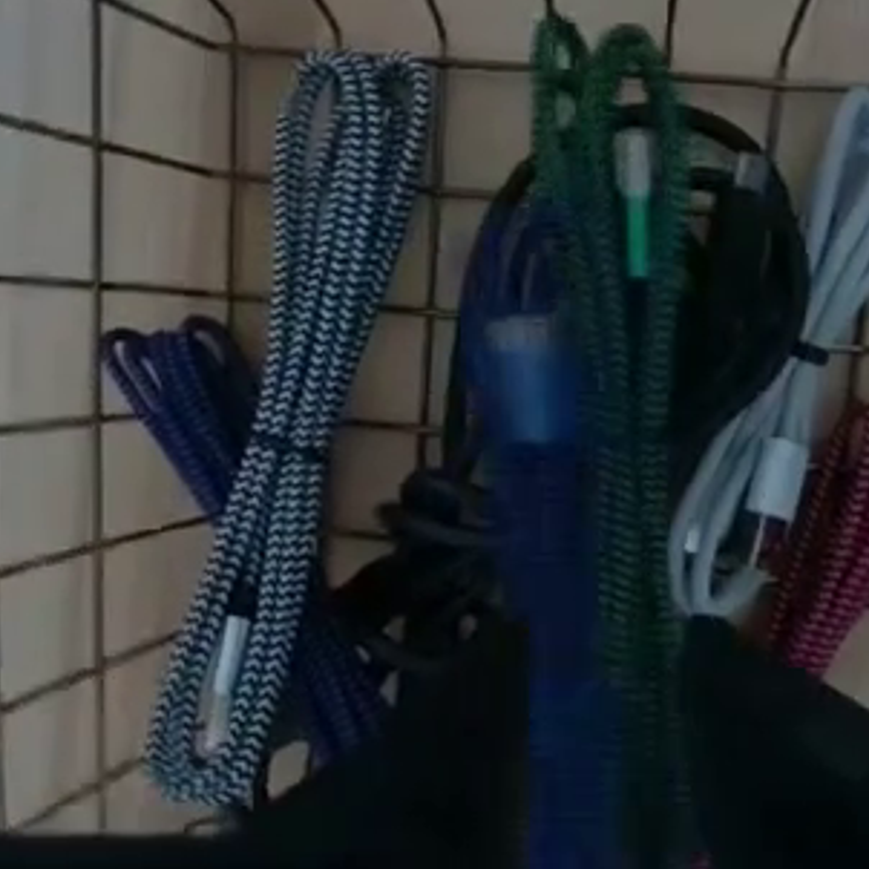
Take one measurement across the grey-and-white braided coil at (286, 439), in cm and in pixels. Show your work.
Real size ≈ 16.6 cm
Edges: (211, 804), (367, 55)
Apparent size = sqrt((367 - 211)^2 + (804 - 55)^2) = 765 px
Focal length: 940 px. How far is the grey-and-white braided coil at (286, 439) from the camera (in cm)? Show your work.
Distance = focal length * real size / apparent size = 940 * 16.6 / 765 = 20.4 cm
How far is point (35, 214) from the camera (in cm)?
22.9
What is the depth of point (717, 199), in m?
0.196
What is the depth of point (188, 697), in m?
0.196
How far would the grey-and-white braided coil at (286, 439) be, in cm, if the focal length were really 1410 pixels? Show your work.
Distance = focal length * real size / apparent size = 1410 * 16.6 / 765 = 30.6 cm
